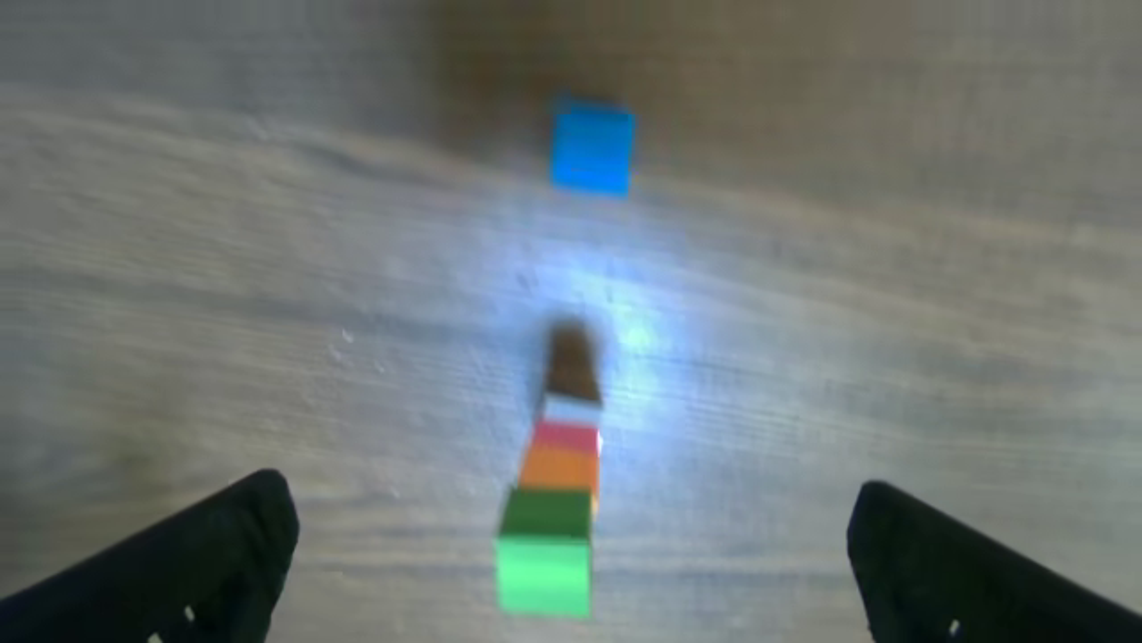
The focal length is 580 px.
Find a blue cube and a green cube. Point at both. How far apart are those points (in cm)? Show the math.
Blue cube: at (593, 124), depth ≈ 19.6 cm
Green cube: at (545, 527), depth ≈ 16.6 cm
Gap in the image plane ≈ 12.6 cm
Depth gap = 19.6 - 16.6 = 3.0 cm
Total distance = sqrt(gap in the image plane^2 + depth gap^2) = sqrt(12.6^2 + 3.0^2) = 13.0 cm
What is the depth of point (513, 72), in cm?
21.6
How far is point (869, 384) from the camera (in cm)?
24.5
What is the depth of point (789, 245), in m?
0.229
